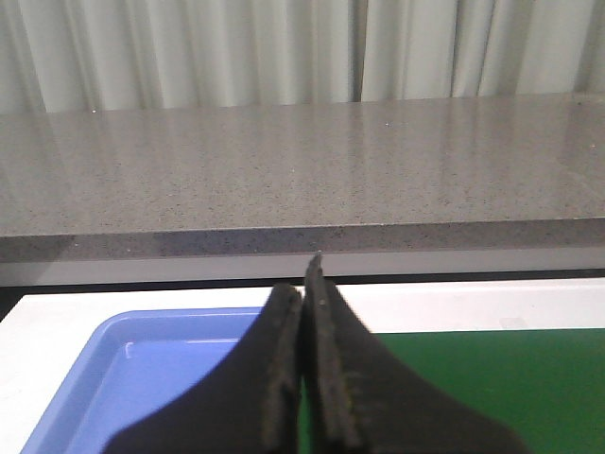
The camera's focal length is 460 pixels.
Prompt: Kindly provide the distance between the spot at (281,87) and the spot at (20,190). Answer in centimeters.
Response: 61.7 cm

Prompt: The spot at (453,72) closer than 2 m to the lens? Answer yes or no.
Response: yes

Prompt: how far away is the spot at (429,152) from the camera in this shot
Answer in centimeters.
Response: 79.8 cm

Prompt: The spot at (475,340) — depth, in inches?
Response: 17.2 in

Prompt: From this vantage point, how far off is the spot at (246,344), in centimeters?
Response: 8.2 cm

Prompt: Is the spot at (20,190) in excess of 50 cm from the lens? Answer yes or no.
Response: yes

